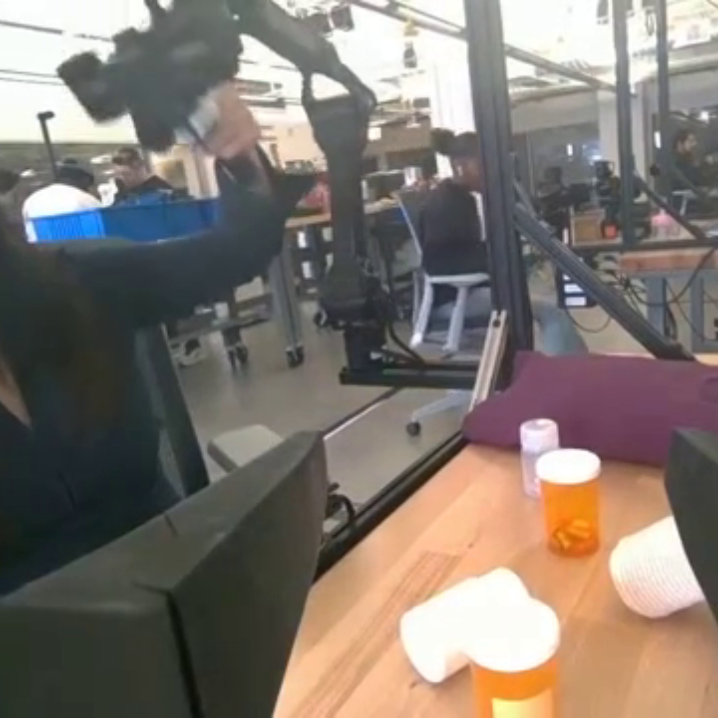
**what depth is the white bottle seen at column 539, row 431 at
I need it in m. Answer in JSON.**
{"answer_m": 0.543}

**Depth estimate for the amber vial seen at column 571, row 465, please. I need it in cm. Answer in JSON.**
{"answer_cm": 46.1}

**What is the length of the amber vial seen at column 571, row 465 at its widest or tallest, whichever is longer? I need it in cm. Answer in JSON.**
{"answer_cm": 7.6}

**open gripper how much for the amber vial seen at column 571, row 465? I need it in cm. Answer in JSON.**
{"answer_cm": 3.8}

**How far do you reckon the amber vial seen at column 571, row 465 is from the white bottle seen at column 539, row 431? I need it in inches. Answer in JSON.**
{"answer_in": 3.3}

